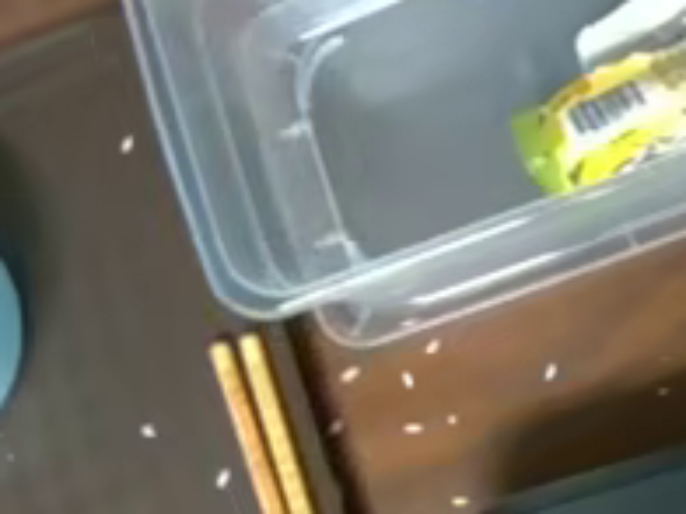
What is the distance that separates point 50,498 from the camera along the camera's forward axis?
0.47 meters

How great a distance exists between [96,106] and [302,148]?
0.09m

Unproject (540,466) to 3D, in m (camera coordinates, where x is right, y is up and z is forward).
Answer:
(0.073, -0.077, 0.410)

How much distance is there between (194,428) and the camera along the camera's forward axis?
45.2 centimetres

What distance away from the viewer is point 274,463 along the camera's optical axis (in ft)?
1.44

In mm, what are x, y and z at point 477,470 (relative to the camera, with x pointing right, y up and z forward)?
(51, -79, 417)

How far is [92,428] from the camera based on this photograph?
18.33 inches

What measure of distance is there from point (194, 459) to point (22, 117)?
0.16 meters

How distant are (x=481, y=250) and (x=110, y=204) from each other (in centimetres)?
18.8

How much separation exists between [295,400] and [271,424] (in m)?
0.01

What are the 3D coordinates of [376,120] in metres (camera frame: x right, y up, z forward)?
(0.015, 0.052, 0.445)

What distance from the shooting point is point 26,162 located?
0.49m

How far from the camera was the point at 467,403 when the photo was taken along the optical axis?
0.42m

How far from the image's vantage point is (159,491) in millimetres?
453

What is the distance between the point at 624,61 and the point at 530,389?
0.12m

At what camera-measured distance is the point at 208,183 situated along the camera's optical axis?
1.178 ft

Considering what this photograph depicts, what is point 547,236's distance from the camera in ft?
1.28
